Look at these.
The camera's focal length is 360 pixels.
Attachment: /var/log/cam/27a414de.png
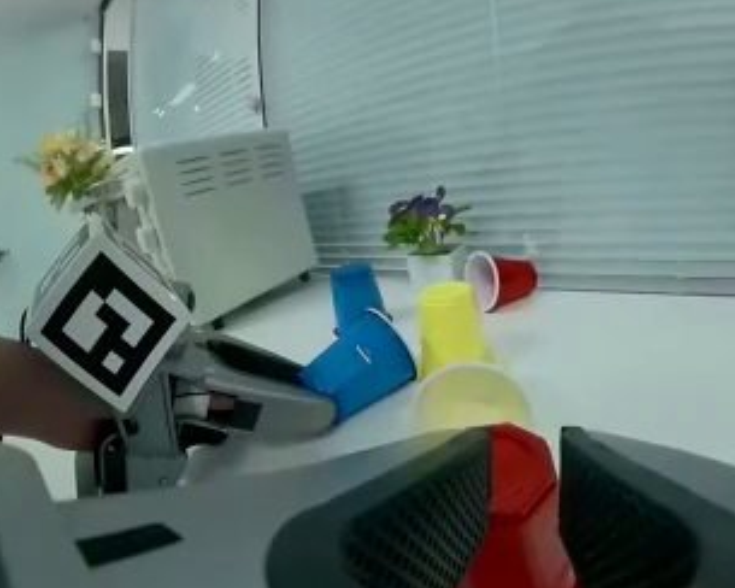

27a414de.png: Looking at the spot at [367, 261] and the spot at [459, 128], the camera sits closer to the spot at [459, 128].
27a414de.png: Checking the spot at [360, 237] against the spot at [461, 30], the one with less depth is the spot at [461, 30].
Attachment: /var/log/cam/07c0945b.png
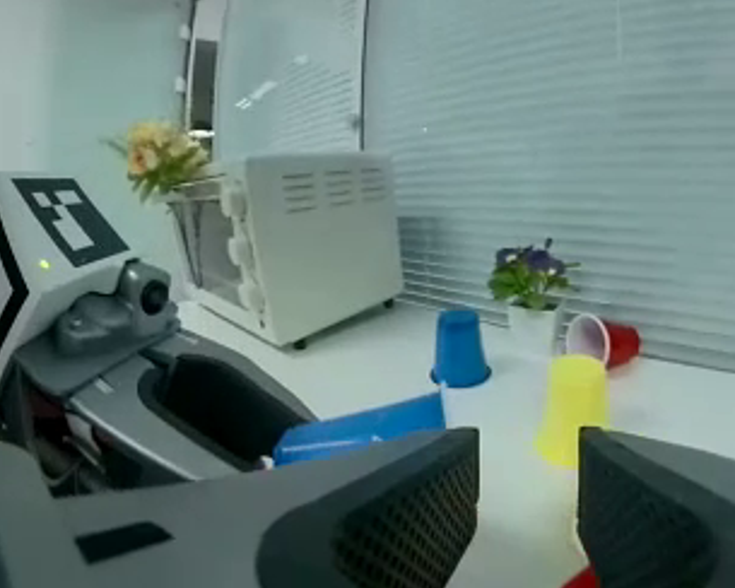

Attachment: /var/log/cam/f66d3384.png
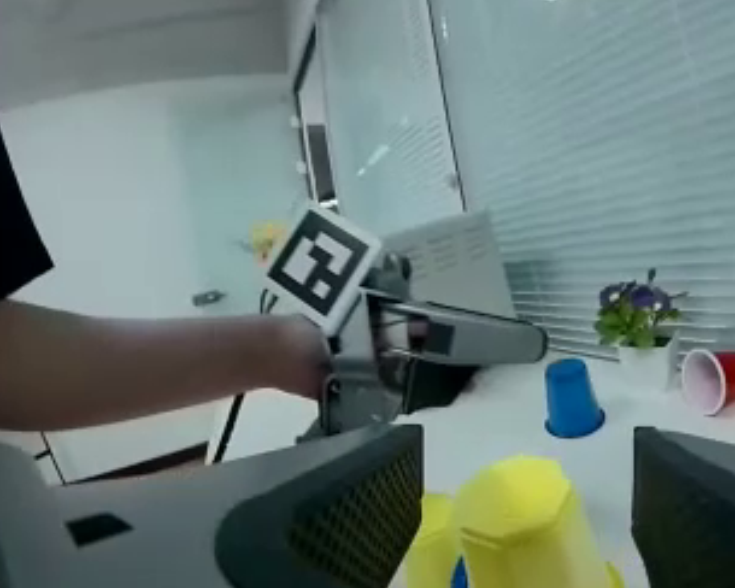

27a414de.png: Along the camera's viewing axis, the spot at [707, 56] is 22.7 cm out.
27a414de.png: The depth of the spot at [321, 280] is 71.2 cm.
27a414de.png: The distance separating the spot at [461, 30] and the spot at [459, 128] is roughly 14.7 cm.
